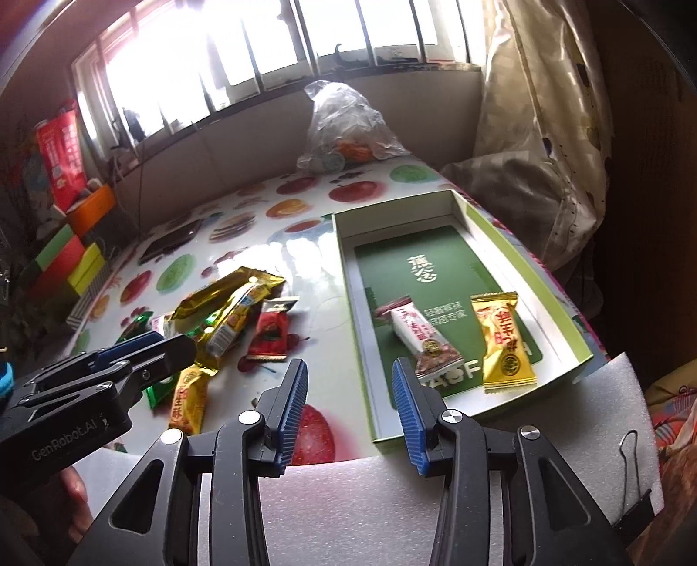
Input: How far from the camera would you say the spot at (300, 294) is? Round it. Don't use digits.
Output: Twenty-seven centimetres.
Input: I'd like the distance from the camera to the spot at (247, 163). Round it. Don't use digits.
Output: Sixty centimetres.
Input: depth from camera for the spot at (285, 310)
Round it. Don't use digits.
Output: Twenty-three centimetres.
Input: how far apart the spot at (300, 294) and the spot at (281, 360)
Round it. Don't use digits.
Output: Eight centimetres.
